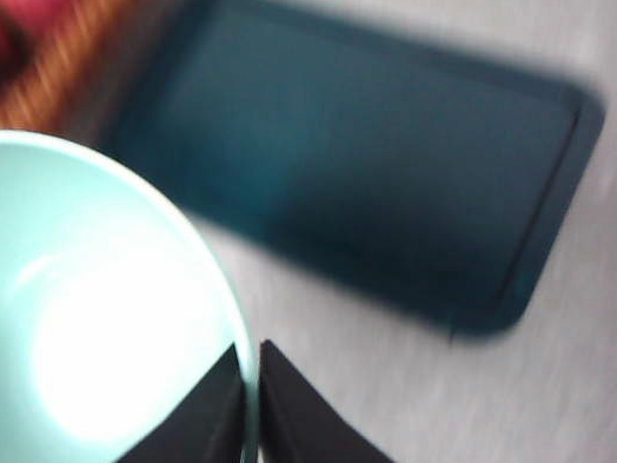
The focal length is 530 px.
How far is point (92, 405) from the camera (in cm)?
16.5
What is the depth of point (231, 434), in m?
0.092
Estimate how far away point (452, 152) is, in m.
0.291
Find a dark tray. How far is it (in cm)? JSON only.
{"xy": [411, 169], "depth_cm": 29.3}
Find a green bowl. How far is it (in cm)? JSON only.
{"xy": [40, 285], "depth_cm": 16.9}
